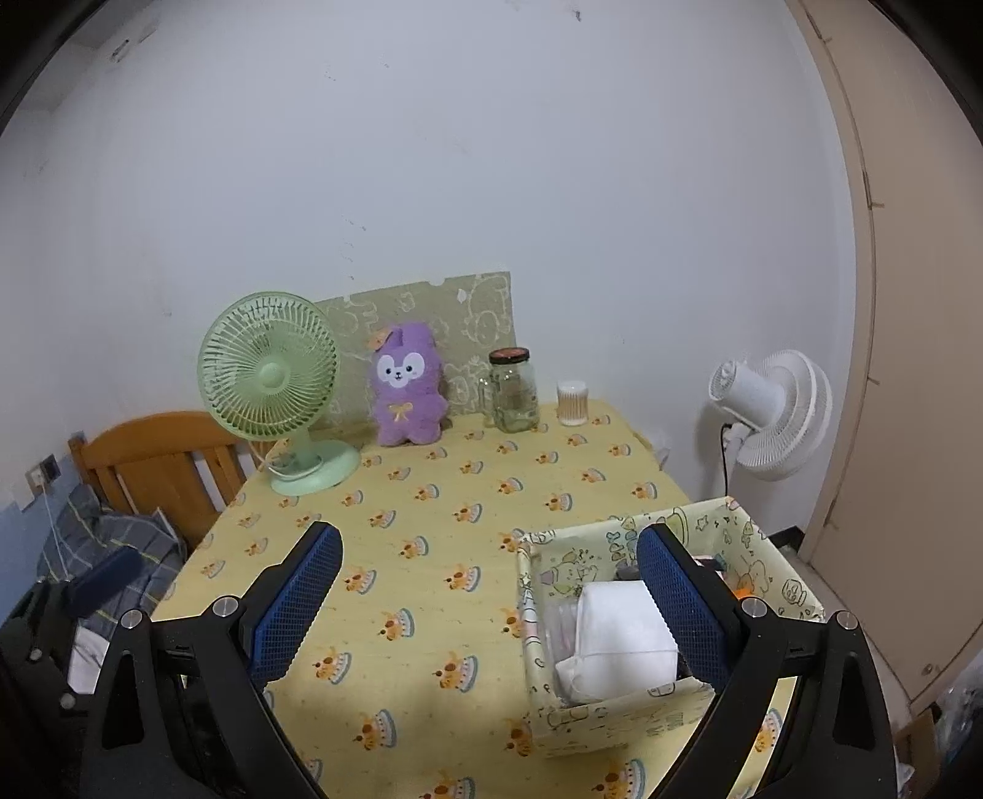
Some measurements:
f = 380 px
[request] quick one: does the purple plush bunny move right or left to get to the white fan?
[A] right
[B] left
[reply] [A]
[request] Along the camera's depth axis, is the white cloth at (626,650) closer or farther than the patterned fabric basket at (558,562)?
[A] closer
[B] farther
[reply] [A]
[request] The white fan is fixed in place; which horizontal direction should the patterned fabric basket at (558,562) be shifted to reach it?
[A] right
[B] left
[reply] [A]
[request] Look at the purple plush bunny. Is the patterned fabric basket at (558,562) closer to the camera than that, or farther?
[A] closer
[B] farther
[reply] [A]
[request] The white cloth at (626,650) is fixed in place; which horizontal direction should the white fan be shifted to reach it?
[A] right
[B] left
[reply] [B]
